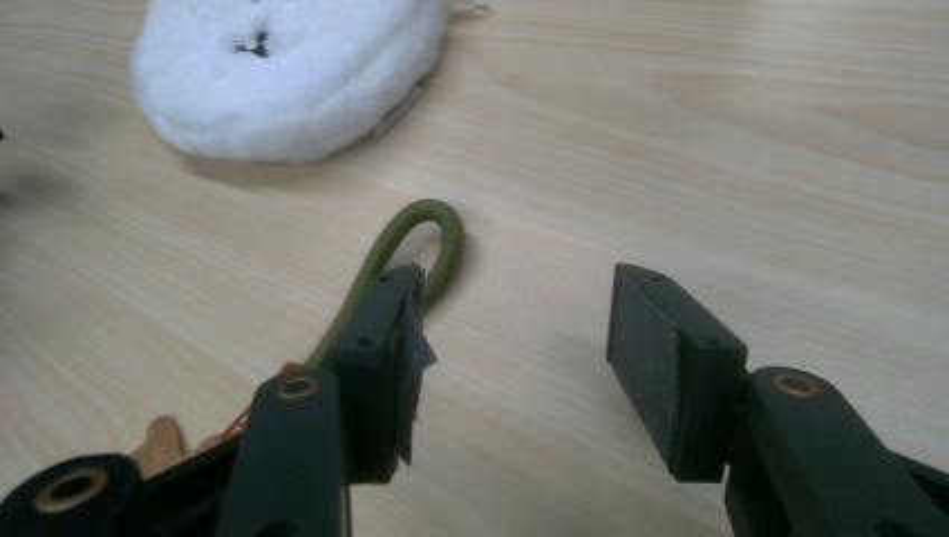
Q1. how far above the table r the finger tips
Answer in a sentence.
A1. To bring its tips level with the table, the hand must descend 2.7 centimeters.

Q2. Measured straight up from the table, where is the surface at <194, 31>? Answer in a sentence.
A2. Measured up from the table, the surface at <194, 31> is at 2.4 centimeters.

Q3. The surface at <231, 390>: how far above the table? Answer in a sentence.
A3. Measured up from the table, the surface at <231, 390> is at 0.0 centimeters.

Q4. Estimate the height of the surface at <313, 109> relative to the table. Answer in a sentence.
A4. Measured up from the table, the surface at <313, 109> is at 2.0 centimeters.

